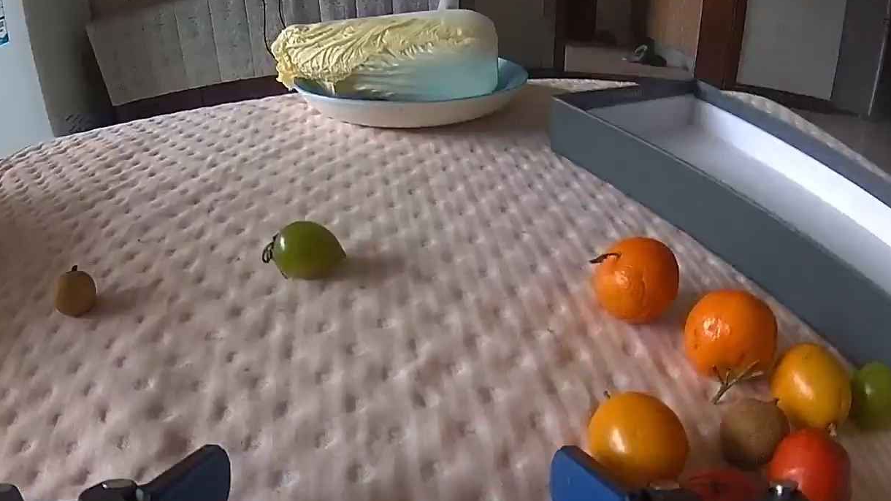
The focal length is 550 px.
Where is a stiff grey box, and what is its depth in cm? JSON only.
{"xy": [703, 182], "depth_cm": 25.7}
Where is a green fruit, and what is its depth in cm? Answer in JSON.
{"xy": [305, 251], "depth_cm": 24.8}
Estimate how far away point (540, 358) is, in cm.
20.9
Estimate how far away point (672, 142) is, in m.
0.372
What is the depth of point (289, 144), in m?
0.395
